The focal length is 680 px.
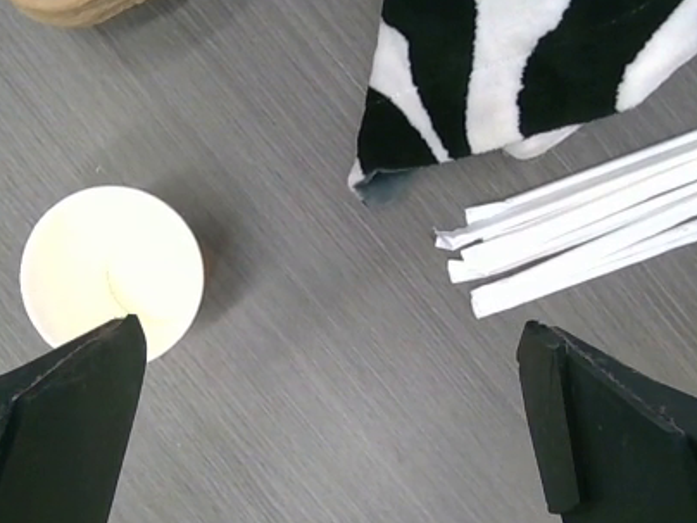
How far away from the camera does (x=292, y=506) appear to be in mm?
419

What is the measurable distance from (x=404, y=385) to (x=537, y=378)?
27.7 cm

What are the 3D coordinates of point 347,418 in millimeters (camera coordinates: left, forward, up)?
(1, 419, -97)

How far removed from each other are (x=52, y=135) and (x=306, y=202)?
16.2 centimetres

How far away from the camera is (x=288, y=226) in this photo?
416 mm

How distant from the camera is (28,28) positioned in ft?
1.350

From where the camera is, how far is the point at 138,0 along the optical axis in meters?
0.371

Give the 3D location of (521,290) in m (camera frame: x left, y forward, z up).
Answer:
(-0.106, 0.415, -0.018)

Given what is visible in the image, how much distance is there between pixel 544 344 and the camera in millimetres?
141

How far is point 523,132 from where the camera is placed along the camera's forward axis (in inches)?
14.08

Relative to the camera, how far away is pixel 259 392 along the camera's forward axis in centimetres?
41.8

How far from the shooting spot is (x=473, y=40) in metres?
0.349

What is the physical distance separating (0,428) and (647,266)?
1.326ft

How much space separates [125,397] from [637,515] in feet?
0.317

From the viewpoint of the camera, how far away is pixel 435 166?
1.366ft

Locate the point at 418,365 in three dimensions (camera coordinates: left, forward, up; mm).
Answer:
(-43, 419, -64)

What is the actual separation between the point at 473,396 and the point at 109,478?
1.043ft

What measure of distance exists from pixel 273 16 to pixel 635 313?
290 mm
